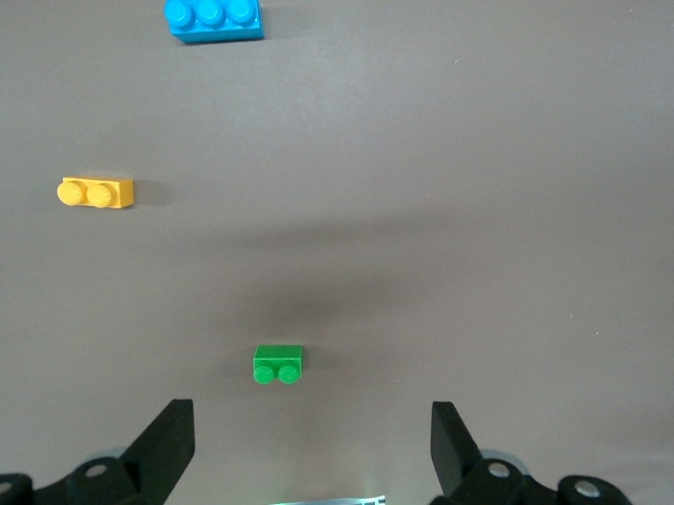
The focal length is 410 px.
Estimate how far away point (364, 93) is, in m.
0.490
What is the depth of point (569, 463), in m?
0.656
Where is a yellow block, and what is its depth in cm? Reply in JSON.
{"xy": [96, 192], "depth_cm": 45.1}
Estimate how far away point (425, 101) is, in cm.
49.6
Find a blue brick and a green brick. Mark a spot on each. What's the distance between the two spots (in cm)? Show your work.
Blue brick: pixel (213, 17), depth ≈ 41.2 cm
Green brick: pixel (279, 364), depth ≈ 54.6 cm
Difference in the image plane ≈ 39.1 cm
Depth difference = 54.6 − 41.2 = 13.4 cm
Distance = √(difference in the image plane² + depth difference²) = √(39.1² + 13.4²) = 41.3 cm
